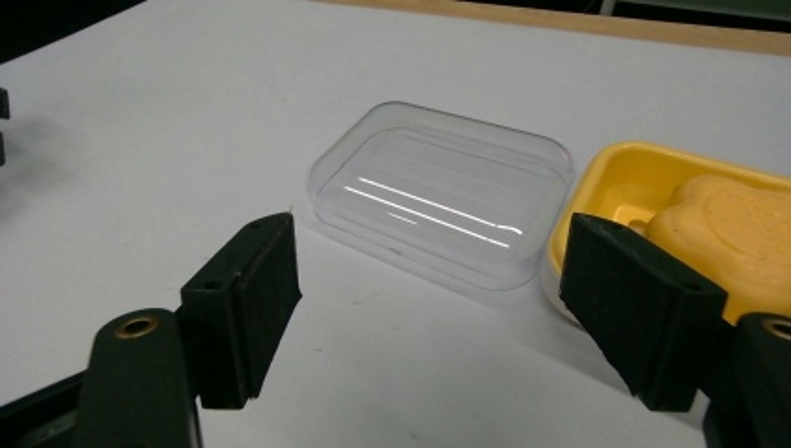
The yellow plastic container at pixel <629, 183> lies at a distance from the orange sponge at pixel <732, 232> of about 6.2 centimeters.
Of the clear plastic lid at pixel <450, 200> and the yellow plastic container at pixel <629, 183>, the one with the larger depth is the clear plastic lid.
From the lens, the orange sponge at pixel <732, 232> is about 13.9 centimeters away.
